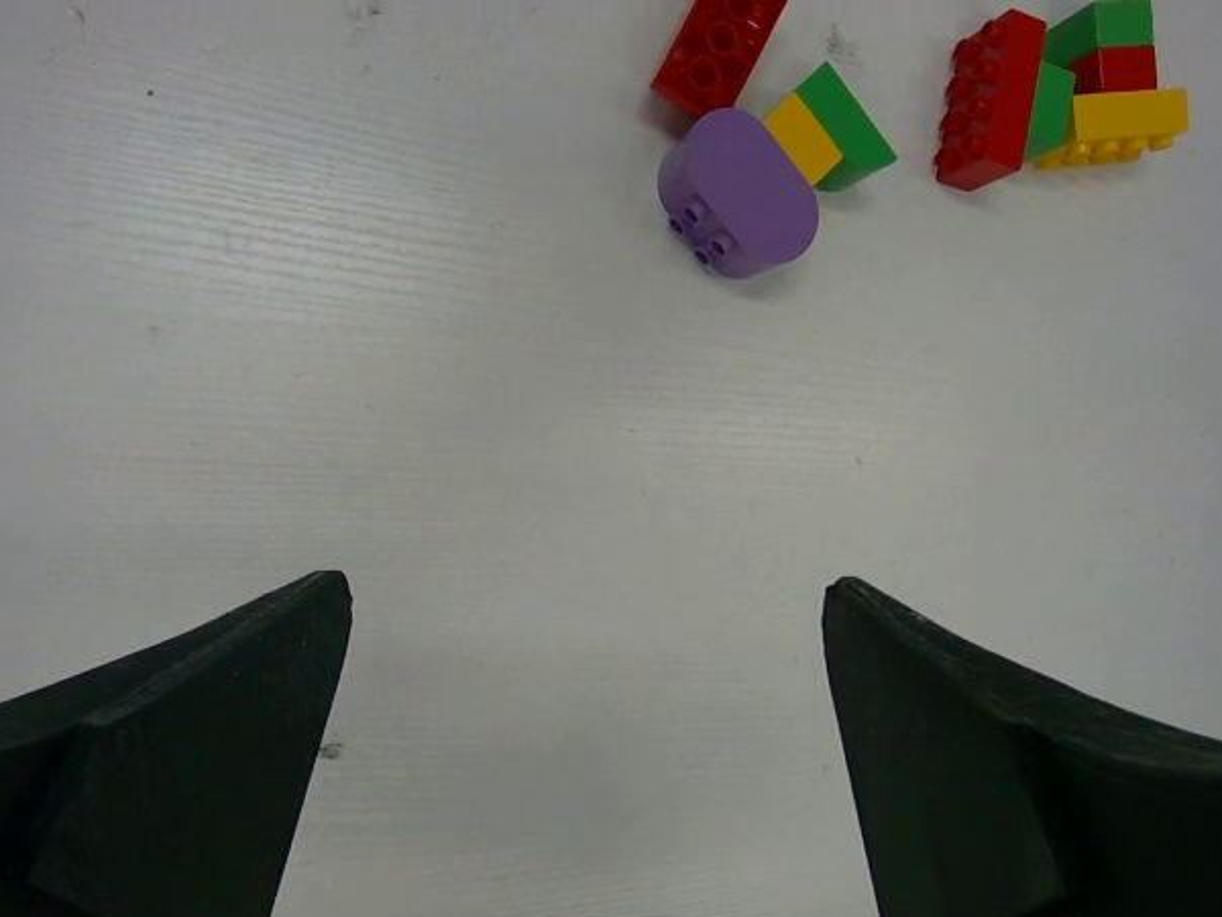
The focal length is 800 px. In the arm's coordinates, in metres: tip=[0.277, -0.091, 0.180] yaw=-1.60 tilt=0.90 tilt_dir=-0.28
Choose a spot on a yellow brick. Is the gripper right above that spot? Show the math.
Yellow brick: at (791, 123)
Spot straight below the gripper: (466, 537)
Gap right in the image ≈ 0.116 m
Gap up in the image ≈ 0.158 m
Image right, in the arm's axes = (cos(yaw), sin(yaw)) = (cos(-1.60), sin(-1.60)) = (-0.029, -1.000)
Image up, in the arm's axes = (-sin(yaw), cos(yaw)) = (1.000, -0.029)
Move = gap right × image right + gap up × image up = 0.116 × (-0.029, -1.000) + 0.158 × (1.000, -0.029) = (0.155, -0.121) m
Target = tip + move = (0.277, -0.091) + (0.155, -0.121) = (0.432, -0.212) m
Length of the move = √(0.155² + (-0.121)²) = 0.197 m
Lined up (within 0.02 m)? 0.197 ≥ 0.02, so no
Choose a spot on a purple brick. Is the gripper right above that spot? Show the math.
Purple brick: at (732, 192)
Spot straight below the gripper: (466, 537)
Gap right in the image ≈ 0.093 m
Gap up in the image ≈ 0.130 m
Image right, in the arm's axes = (cos(yaw), sin(yaw)) = (cos(-1.60), sin(-1.60)) = (-0.029, -1.000)
Image up, in the arm's axes = (-sin(yaw), cos(yaw)) = (1.000, -0.029)
Move = gap right × image right + gap up × image up = 0.093 × (-0.029, -1.000) + 0.130 × (1.000, -0.029) = (0.127, -0.097) m
Target = tip + move = (0.277, -0.091) + (0.127, -0.097) = (0.404, -0.188) m
Length of the move = √(0.127² + (-0.097)²) = 0.160 m
Lined up (within 0.02 m)? 0.160 ≥ 0.02, so no
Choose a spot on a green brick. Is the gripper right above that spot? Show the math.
Green brick: at (864, 147)
Spot straight below the gripper: (466, 537)
Gap right in the image ≈ 0.149 m
Gap up in the image ≈ 0.153 m
Image right, in the arm's axes = (cos(yaw), sin(yaw)) = (cos(-1.60), sin(-1.60)) = (-0.029, -1.000)
Image up, in the arm's axes = (-sin(yaw), cos(yaw)) = (1.000, -0.029)
Move = gap right × image right + gap up × image up = 0.149 × (-0.029, -1.000) + 0.153 × (1.000, -0.029) = (0.149, -0.153) m
Target = tip + move = (0.277, -0.091) + (0.149, -0.153) = (0.426, -0.244) m
Length of the move = √(0.149² + (-0.153)²) = 0.214 m
Lined up (within 0.02 m)? 0.214 ≥ 0.02, so no
